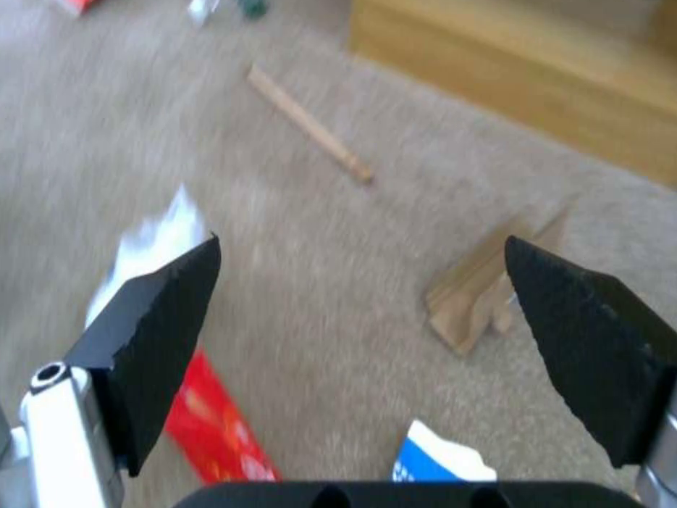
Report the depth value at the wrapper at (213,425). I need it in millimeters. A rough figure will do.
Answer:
286 millimetres.
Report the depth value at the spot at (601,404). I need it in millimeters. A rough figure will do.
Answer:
84 millimetres.
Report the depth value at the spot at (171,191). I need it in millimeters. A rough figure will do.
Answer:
426 millimetres.
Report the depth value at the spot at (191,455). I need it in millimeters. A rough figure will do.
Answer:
288 millimetres.
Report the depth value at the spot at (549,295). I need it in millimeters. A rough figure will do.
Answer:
100 millimetres.
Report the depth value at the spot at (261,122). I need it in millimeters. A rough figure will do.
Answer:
507 millimetres.
